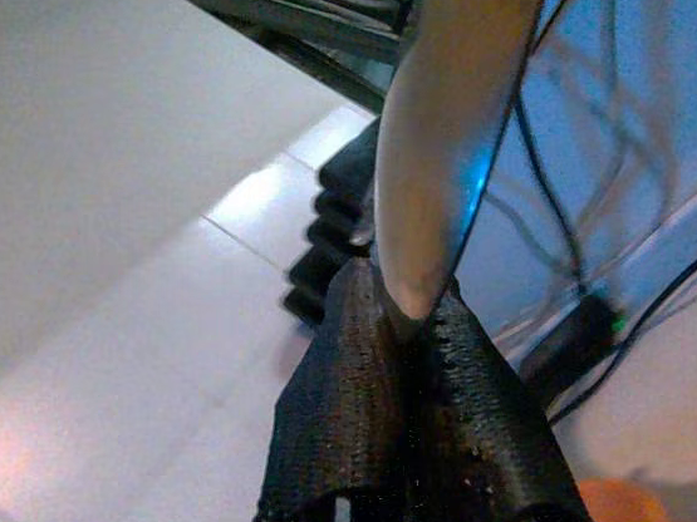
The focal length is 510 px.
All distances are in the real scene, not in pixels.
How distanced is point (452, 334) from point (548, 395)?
0.45 metres

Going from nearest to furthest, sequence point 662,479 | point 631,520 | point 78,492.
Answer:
point 631,520
point 662,479
point 78,492

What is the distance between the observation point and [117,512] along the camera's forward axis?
722 mm

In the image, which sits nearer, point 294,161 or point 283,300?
point 283,300

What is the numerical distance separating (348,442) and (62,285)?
3.144 feet

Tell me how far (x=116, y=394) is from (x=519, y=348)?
0.63 meters

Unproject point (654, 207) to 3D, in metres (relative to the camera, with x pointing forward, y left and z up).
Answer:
(0.372, -0.235, 0.041)

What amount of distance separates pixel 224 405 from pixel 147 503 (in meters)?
0.17

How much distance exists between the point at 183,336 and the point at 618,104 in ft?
2.47

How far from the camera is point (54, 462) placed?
0.74 m

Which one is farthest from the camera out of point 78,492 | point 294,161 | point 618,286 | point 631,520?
point 294,161

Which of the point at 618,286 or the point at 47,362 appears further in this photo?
the point at 47,362

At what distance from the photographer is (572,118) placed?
35.2 centimetres

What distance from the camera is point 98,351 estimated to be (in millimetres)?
832

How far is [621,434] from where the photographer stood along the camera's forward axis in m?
0.35

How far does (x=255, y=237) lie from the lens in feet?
3.26

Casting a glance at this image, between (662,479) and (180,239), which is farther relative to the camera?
(180,239)

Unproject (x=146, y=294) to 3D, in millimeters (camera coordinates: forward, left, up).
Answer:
(894, 360, -59)

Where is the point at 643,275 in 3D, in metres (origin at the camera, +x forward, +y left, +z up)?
(0.402, -0.243, -0.012)

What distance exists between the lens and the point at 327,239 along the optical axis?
750mm

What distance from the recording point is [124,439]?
2.534 feet

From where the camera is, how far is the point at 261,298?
0.93 metres

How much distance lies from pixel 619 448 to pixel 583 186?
0.636 ft
